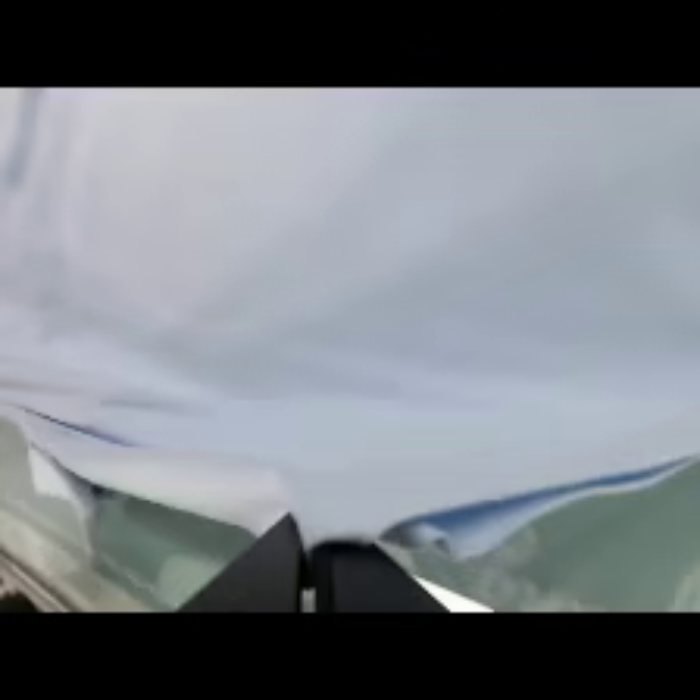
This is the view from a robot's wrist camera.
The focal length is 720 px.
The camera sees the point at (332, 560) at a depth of 15.9 cm.
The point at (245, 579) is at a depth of 14.3 cm.
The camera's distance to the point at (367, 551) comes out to 16.0 cm.
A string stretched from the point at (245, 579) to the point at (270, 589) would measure 0.7 cm.
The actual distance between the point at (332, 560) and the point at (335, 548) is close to 0.5 cm.
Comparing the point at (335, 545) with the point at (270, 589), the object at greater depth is the point at (335, 545).
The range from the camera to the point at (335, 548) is 16.3 cm.
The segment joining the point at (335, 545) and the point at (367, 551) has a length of 0.9 cm.
